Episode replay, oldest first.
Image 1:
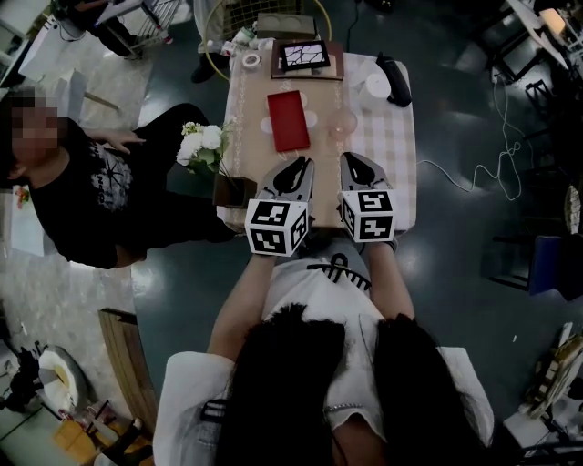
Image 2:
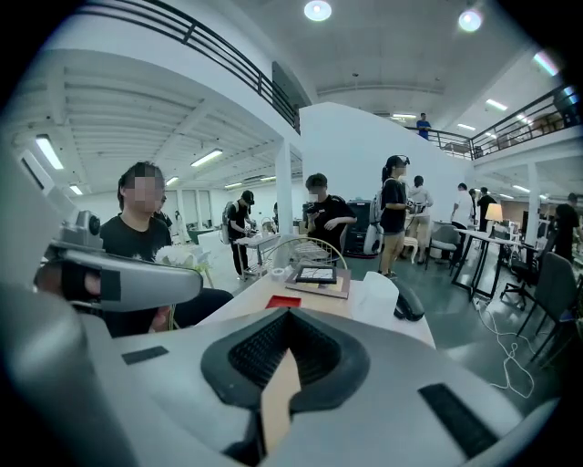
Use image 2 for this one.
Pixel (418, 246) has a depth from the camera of 1.93 metres.
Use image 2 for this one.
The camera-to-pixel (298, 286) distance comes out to 0.49 metres.
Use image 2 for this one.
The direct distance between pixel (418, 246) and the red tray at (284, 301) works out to 2.72 metres.
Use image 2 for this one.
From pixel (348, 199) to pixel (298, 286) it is 2.81 metres.
